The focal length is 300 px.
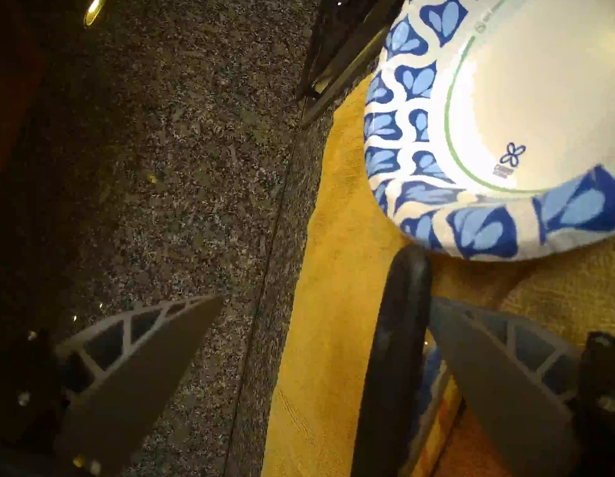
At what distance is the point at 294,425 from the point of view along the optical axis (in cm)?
27.2

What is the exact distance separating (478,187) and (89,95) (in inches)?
22.84

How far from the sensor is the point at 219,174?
51.0 centimetres

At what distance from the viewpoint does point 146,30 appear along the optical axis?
1.563ft

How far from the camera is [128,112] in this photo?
1.516 feet

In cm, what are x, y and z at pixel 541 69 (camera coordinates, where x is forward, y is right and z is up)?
(10.6, 10.1, 7.2)

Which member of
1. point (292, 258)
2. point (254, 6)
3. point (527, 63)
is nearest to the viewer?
point (527, 63)

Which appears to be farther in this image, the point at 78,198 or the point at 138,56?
the point at 138,56

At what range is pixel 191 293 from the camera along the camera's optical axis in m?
0.480

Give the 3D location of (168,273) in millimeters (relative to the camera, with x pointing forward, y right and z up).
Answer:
(470, -220, -57)

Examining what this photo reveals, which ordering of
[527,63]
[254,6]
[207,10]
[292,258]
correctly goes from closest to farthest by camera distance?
[527,63] → [292,258] → [207,10] → [254,6]

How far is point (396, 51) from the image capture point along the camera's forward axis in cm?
15.9

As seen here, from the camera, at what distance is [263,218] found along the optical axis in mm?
532

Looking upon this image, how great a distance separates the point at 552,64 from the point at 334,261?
204 millimetres

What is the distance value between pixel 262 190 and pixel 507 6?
0.452 meters

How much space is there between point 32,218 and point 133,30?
0.367 m

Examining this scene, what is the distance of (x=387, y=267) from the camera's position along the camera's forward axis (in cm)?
19.1

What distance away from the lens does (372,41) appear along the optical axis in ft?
0.999

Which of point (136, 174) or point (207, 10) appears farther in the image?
point (207, 10)

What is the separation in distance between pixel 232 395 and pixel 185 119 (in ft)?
1.548

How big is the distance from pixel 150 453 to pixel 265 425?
0.249 m

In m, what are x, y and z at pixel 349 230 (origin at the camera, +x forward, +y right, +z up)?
(0.249, 0.035, 0.006)

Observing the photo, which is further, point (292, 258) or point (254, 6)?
point (254, 6)
